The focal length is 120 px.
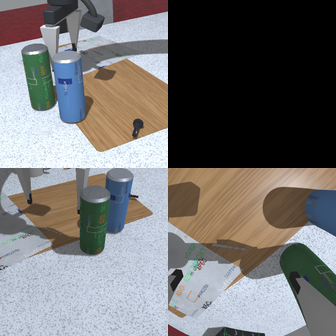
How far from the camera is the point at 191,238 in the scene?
15.2 centimetres

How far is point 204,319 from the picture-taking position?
0.252 meters

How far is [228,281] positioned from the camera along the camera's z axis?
0.630ft

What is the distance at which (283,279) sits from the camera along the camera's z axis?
0.202 meters

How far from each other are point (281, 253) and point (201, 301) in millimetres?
182

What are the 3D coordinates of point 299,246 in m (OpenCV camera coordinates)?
(0.067, -0.007, 0.156)

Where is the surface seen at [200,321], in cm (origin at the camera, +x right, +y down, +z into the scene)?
(-13.2, 19.0, 25.7)

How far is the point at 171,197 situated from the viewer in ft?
0.398

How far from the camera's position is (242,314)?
0.799ft

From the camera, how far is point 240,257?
17.2 cm

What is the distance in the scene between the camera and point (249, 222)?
0.491 ft

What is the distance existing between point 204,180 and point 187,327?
40.0 centimetres

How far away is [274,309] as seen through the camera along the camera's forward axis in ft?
0.803

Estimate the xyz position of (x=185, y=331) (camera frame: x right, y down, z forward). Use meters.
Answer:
(-0.222, 0.286, 0.299)

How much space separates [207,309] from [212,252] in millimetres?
152
